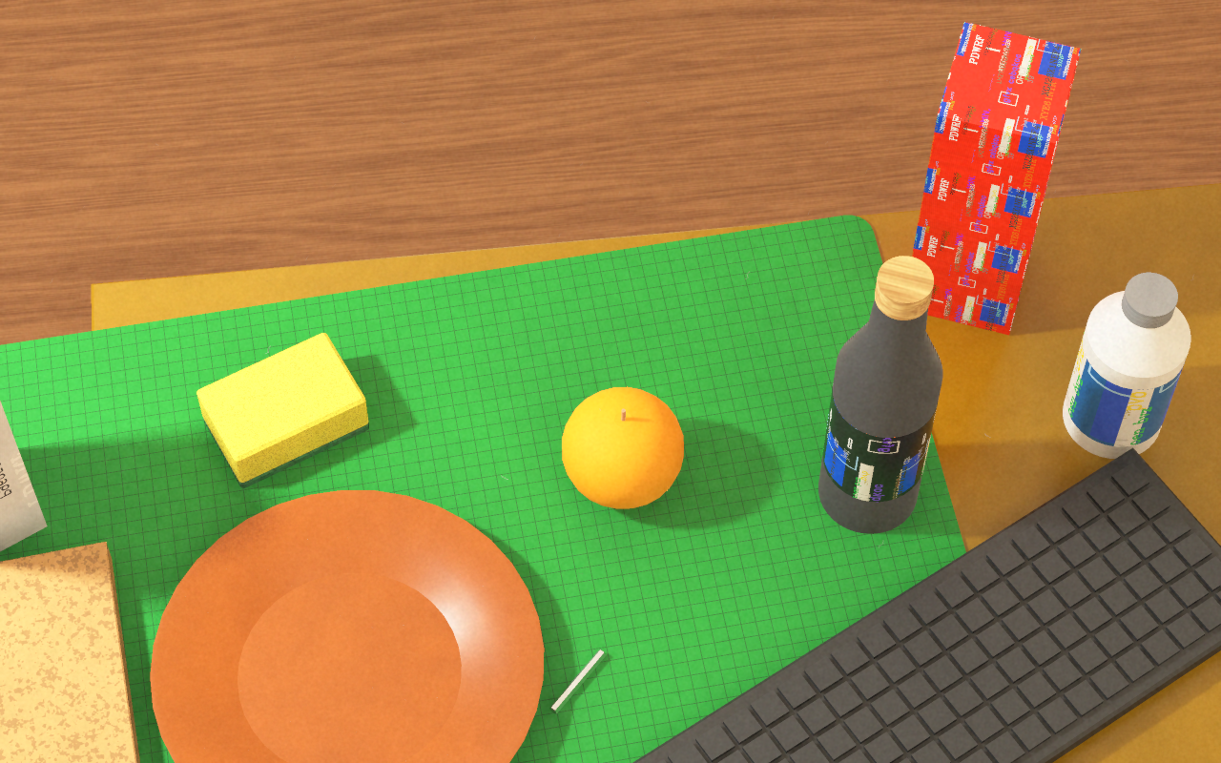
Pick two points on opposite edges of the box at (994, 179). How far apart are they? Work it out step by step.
Physical size ≈ 6.8 cm
Edges: (929, 163), (1045, 192)
Apparent size = √((1045 - 929)² + (192 - 163)²) = 120 px
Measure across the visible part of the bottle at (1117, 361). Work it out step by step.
Physical size ≈ 5.9 cm
Edges: (1080, 349), (1177, 381)
Apparent size = √((1177 - 1080)² + (381 - 349)²) = 102 px
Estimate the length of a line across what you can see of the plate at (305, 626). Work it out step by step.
Physical size ≈ 21.9 cm
Edges: (159, 626), (539, 626)
Apparent size = 539 - 159 = 380 px
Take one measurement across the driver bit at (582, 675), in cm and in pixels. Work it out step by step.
Physical size ≈ 4.6 cm
Edges: (552, 711), (602, 652)
Apparent size = √((602 - 552)² + (711 - 652)²) = 77 px
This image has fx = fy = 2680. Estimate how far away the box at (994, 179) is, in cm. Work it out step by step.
Depth = focal length · physical size / apparent size = 2680 · 6.8 / 120 = 151.9 cm
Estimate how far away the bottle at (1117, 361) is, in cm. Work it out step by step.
Depth = focal length · physical size / apparent size = 2680 · 5.9 / 102 = 155.0 cm
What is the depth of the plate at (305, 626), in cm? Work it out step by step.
Depth = focal length · physical size / apparent size = 2680 · 21.9 / 380 = 154.5 cm
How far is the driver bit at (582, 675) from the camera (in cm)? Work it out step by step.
Depth = focal length · physical size / apparent size = 2680 · 4.6 / 77 = 160.1 cm
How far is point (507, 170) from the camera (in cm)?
269.7
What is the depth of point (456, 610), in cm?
156.4
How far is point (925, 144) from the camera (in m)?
2.715
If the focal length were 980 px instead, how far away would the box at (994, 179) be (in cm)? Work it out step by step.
Depth = focal length · physical size / apparent size = 980 · 6.8 / 120 = 55.5 cm
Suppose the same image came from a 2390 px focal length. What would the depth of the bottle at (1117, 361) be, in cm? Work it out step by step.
Depth = focal length · physical size / apparent size = 2390 · 5.9 / 102 = 138.2 cm
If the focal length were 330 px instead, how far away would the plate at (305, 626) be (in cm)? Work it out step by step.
Depth = focal length · physical size / apparent size = 330 · 21.9 / 380 = 19.0 cm
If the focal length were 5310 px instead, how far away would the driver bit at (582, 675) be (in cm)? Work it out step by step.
Depth = focal length · physical size / apparent size = 5310 · 4.6 / 77 = 317.2 cm
